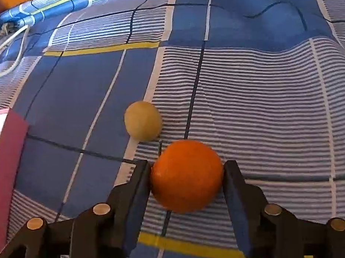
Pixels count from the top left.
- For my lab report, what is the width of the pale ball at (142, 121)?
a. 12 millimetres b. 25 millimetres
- b
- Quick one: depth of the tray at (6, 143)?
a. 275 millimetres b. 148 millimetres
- b
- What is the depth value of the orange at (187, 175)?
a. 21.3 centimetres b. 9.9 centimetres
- b
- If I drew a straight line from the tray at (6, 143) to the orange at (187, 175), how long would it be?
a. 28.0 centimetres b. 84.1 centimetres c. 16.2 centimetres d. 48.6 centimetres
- c
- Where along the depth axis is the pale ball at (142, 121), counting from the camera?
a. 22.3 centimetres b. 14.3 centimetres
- b
